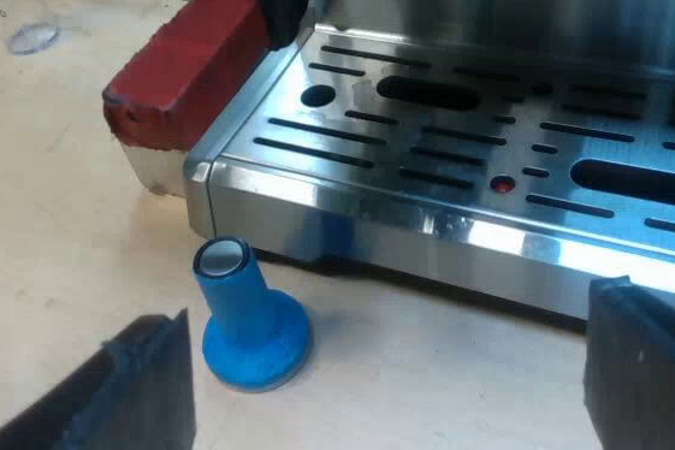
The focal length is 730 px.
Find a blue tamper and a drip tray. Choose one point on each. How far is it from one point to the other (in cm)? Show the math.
Blue tamper: at (258, 327), depth: about 31.8 cm
Drip tray: at (511, 182), depth: about 32.7 cm
Difference in the image plane: about 12.8 cm
Depth difference = 32.7 - 31.8 = 0.9 cm
Total distance = sqrt(difference in the image plane^2 + depth difference^2) = sqrt(12.8^2 + 0.9^2) = 12.8 cm
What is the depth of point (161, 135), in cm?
17.6
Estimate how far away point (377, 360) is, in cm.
33.4
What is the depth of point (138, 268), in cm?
39.3
